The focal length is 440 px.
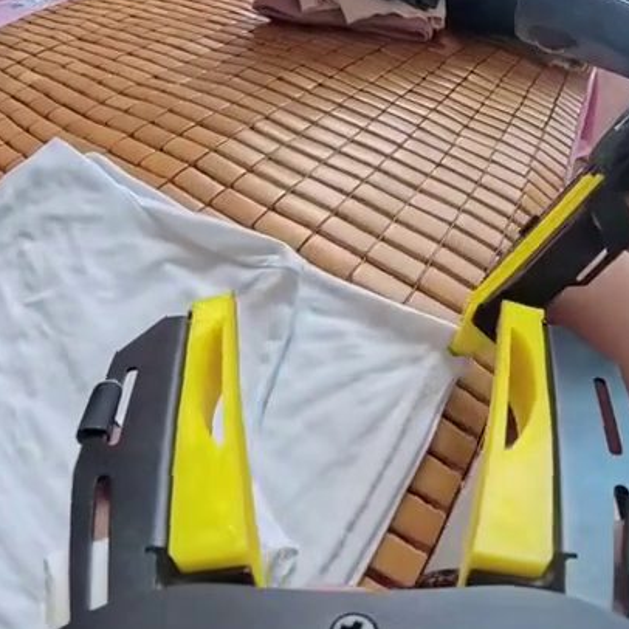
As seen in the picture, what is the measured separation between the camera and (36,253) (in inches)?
11.17

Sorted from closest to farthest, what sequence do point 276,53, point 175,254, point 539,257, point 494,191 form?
point 539,257 < point 175,254 < point 494,191 < point 276,53

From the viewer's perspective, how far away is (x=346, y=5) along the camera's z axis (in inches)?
20.43

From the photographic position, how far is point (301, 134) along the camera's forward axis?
15.58 inches

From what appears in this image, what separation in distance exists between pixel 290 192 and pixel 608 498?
0.320m

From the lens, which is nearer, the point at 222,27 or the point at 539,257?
the point at 539,257

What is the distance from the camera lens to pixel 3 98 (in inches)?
16.11

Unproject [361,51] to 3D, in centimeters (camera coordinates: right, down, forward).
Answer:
(5.7, -35.5, 52.5)

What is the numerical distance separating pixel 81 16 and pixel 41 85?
0.266 m

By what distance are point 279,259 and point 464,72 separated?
0.451 metres

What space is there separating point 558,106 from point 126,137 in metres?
0.556

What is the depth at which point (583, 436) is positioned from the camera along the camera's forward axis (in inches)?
2.84

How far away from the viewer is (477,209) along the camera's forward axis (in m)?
0.356

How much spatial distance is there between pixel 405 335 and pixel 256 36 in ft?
1.635

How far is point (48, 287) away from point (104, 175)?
0.330 ft

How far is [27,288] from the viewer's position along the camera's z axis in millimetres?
266

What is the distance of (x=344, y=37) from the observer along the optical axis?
553 millimetres

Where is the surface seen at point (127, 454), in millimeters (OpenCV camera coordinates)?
(-36, 26, 77)

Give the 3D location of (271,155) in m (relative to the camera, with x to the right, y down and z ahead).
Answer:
(-0.040, -0.139, 0.370)

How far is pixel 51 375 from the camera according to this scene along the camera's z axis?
0.234 metres

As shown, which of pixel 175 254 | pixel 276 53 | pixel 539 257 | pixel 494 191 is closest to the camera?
pixel 539 257

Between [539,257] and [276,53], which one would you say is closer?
[539,257]

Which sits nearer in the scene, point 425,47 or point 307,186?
point 307,186
